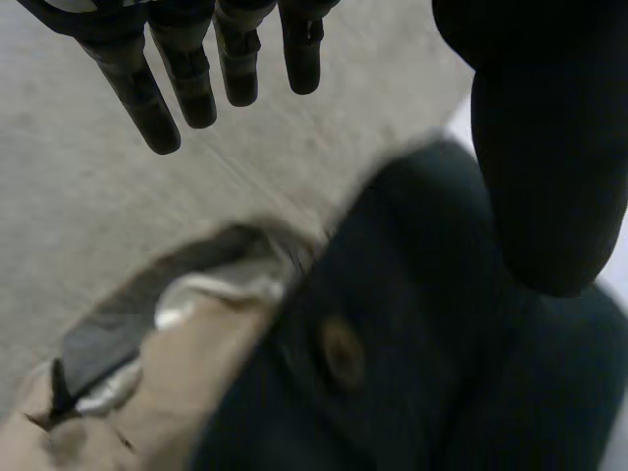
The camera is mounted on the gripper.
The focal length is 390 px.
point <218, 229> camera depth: 49cm.
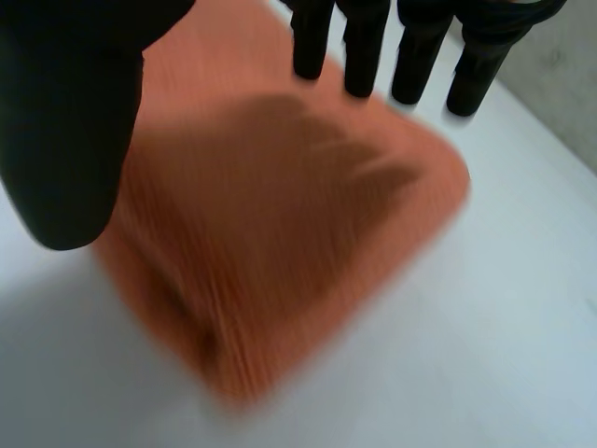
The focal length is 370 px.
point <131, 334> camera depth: 12cm.
